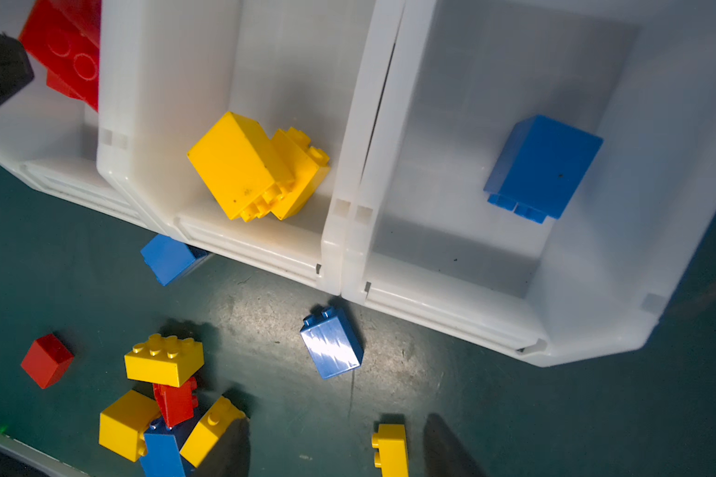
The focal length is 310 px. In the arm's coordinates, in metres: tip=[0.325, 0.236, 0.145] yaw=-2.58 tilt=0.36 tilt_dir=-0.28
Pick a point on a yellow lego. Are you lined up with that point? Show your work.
Yellow lego: at (165, 360)
Spot straight below the gripper: (370, 295)
Gap right in the picture ≈ -0.152 m
Gap up in the picture ≈ -0.051 m
Picture right, in the arm's axes = (cos(yaw), sin(yaw)) = (cos(-2.58), sin(-2.58)) = (-0.846, -0.533)
Picture up, in the arm's axes = (-sin(yaw), cos(yaw)) = (0.533, -0.846)
Move = gap right × picture right + gap up × picture up = -0.152 × (-0.846, -0.533) + (-0.051) × (0.533, -0.846) = (0.101, 0.124) m
Goal = tip + move = (0.325, 0.236) + (0.101, 0.124) = (0.426, 0.360) m
Length of the move = √(0.101² + 0.124²) = 0.160 m
Lined up (within 0.02 m)? 0.160 ≥ 0.02, so no
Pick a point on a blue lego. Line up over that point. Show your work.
Blue lego: at (548, 153)
Spot straight below the gripper: (370, 295)
Gap right in the picture ≈ 0.087 m
Gap up in the picture ≈ 0.084 m
Picture right, in the arm's axes = (cos(yaw), sin(yaw)) = (cos(-2.58), sin(-2.58)) = (-0.846, -0.533)
Picture up, in the arm's axes = (-sin(yaw), cos(yaw)) = (0.533, -0.846)
Move = gap right × picture right + gap up × picture up = 0.087 × (-0.846, -0.533) + 0.084 × (0.533, -0.846) = (-0.029, -0.117) m
Goal = tip + move = (0.325, 0.236) + (-0.029, -0.117) = (0.296, 0.119) m
Length of the move = √((-0.029)² + (-0.117)²) = 0.121 m
Lined up to begin with (within 0.02 m)? 0.121 ≥ 0.02, so no
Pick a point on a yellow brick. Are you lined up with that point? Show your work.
Yellow brick: at (128, 415)
Spot straight below the gripper: (370, 295)
Gap right in the picture ≈ -0.204 m
Gap up in the picture ≈ -0.109 m
Picture right, in the arm's axes = (cos(yaw), sin(yaw)) = (cos(-2.58), sin(-2.58)) = (-0.846, -0.533)
Picture up, in the arm's axes = (-sin(yaw), cos(yaw)) = (0.533, -0.846)
Move = gap right × picture right + gap up × picture up = -0.204 × (-0.846, -0.533) + (-0.109) × (0.533, -0.846) = (0.114, 0.201) m
Goal = tip + move = (0.325, 0.236) + (0.114, 0.201) = (0.439, 0.437) m
Length of the move = √(0.114² + 0.201²) = 0.231 m
Lined up (within 0.02 m)? 0.231 ≥ 0.02, so no
